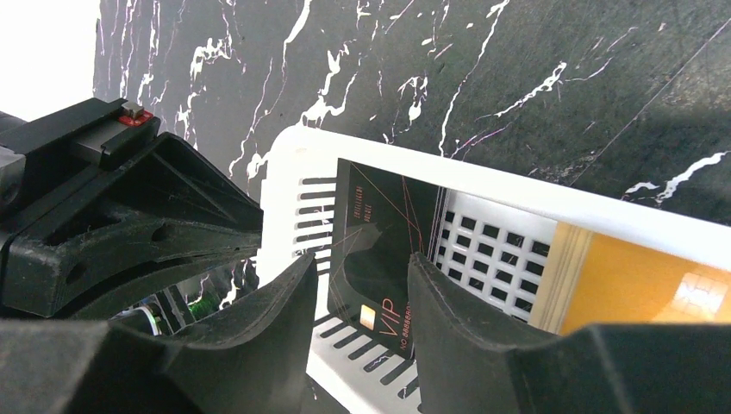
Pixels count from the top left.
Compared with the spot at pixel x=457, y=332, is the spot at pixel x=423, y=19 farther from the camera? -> yes
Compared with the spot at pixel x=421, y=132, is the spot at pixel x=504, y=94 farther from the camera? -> no
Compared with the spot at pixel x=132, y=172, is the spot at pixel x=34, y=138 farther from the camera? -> no
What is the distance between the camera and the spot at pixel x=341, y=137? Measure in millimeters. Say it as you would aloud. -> one hundred thirty-eight millimetres
